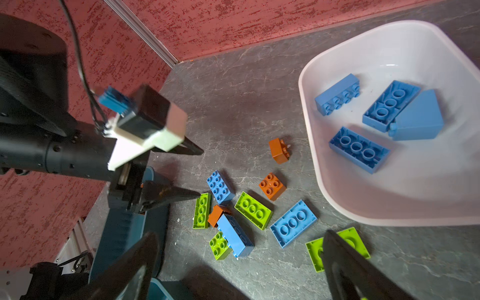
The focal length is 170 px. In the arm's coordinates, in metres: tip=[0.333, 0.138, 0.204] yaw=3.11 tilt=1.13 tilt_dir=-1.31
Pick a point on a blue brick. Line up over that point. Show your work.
Blue brick: at (299, 218)
Going straight down, the gripper lands at: (307, 254)
Error right in the image ≈ 0.000 m
Error up in the image ≈ 0.043 m
Image right, in the arm's axes = (cos(yaw), sin(yaw)) = (cos(3.11), sin(3.11)) = (-1.000, 0.032)
Image up, in the arm's axes = (-sin(yaw), cos(yaw)) = (-0.032, -1.000)
Move = error right * image right + error up * image up = 0.000 * (-1.000, 0.032) + 0.043 * (-0.032, -1.000) = (-0.001, -0.043) m
Goal = tip + move = (0.333, 0.138) + (-0.001, -0.043) = (0.332, 0.095) m
Length of the move = sqrt((-0.001)^2 + (-0.043)^2) = 0.043 m
Lined up before moving (within 0.02 m)? 0.043 >= 0.02, so no
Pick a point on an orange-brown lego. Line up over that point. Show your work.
Orange-brown lego: at (270, 184)
Going straight down, the gripper lands at: (307, 254)
Error right in the image ≈ -0.033 m
Error up in the image ≈ 0.093 m
Image right, in the arm's axes = (cos(yaw), sin(yaw)) = (cos(3.11), sin(3.11)) = (-1.000, 0.032)
Image up, in the arm's axes = (-sin(yaw), cos(yaw)) = (-0.032, -1.000)
Move = error right * image right + error up * image up = -0.033 * (-1.000, 0.032) + 0.093 * (-0.032, -1.000) = (0.030, -0.094) m
Goal = tip + move = (0.333, 0.138) + (0.030, -0.094) = (0.363, 0.044) m
Length of the move = sqrt(0.030^2 + (-0.094)^2) = 0.099 m
Lined up before moving (within 0.02 m)? 0.099 >= 0.02, so no
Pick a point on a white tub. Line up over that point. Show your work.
White tub: at (422, 190)
Going straight down, the gripper lands at: (307, 254)
Error right in the image ≈ 0.144 m
Error up in the image ≈ 0.057 m
Image right, in the arm's axes = (cos(yaw), sin(yaw)) = (cos(3.11), sin(3.11)) = (-1.000, 0.032)
Image up, in the arm's axes = (-sin(yaw), cos(yaw)) = (-0.032, -1.000)
Move = error right * image right + error up * image up = 0.144 * (-1.000, 0.032) + 0.057 * (-0.032, -1.000) = (-0.146, -0.052) m
Goal = tip + move = (0.333, 0.138) + (-0.146, -0.052) = (0.187, 0.086) m
Length of the move = sqrt((-0.146)^2 + (-0.052)^2) = 0.155 m
Lined up before moving (within 0.02 m)? 0.155 >= 0.02, so no
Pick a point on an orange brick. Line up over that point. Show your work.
Orange brick: at (219, 210)
Going straight down, the gripper lands at: (307, 254)
Error right in the image ≈ -0.130 m
Error up in the image ≈ 0.065 m
Image right, in the arm's axes = (cos(yaw), sin(yaw)) = (cos(3.11), sin(3.11)) = (-1.000, 0.032)
Image up, in the arm's axes = (-sin(yaw), cos(yaw)) = (-0.032, -1.000)
Move = error right * image right + error up * image up = -0.130 * (-1.000, 0.032) + 0.065 * (-0.032, -1.000) = (0.128, -0.069) m
Goal = tip + move = (0.333, 0.138) + (0.128, -0.069) = (0.461, 0.069) m
Length of the move = sqrt(0.128^2 + (-0.069)^2) = 0.145 m
Lined up before moving (within 0.02 m)? 0.145 >= 0.02, so no
